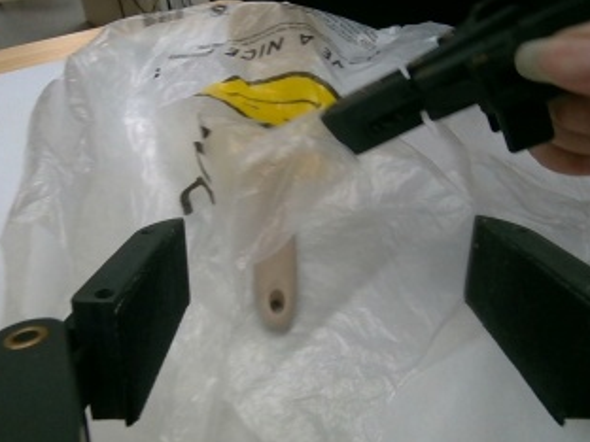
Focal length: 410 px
How far into the scene is the wooden handle near (277, 291), counting from the camera? Measure in inches. Answer: 8.1
Looking at this photo, what's the depth of the surface at (575, 280)? Measure in inches. Answer: 2.9
The surface at (471, 322) is it farther from camera than the surface at (121, 159)? Answer: No
How far away from the viewer does the surface at (568, 82) sit? Measure in inches. Answer: 5.4
Report the depth value at the surface at (326, 382). Measure in inches. Answer: 7.3
Is the surface at (511, 210) farther from the camera than the surface at (388, 121), or is it the other way around? Answer: surface at (511, 210)
Estimate how far the surface at (326, 382) lies from the wooden handle near (277, 291) in the physical scene. Measure in inches. Answer: 1.9
